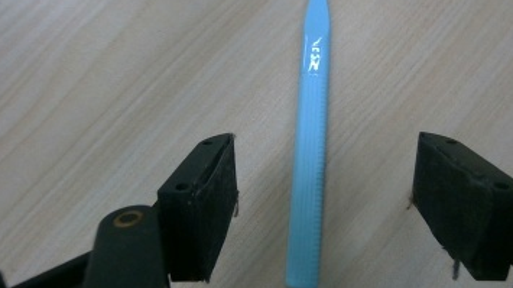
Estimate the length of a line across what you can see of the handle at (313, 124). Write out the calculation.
True span ≈ 1.2 cm
Opposite edges: (296, 123), (325, 125)
Apparent span = √((325 - 296)² + (125 - 123)²) = 29 px
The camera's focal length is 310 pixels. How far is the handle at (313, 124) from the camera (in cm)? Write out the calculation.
Depth = focal length × true span / apparent span = 310 × 1.2 / 29 = 12.8 cm
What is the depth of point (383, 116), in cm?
13.7
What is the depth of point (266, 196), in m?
0.132
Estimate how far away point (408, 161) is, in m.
0.133
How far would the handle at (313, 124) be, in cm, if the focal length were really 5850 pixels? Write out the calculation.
Depth = focal length × true span / apparent span = 5850 × 1.2 / 29 = 242.1 cm
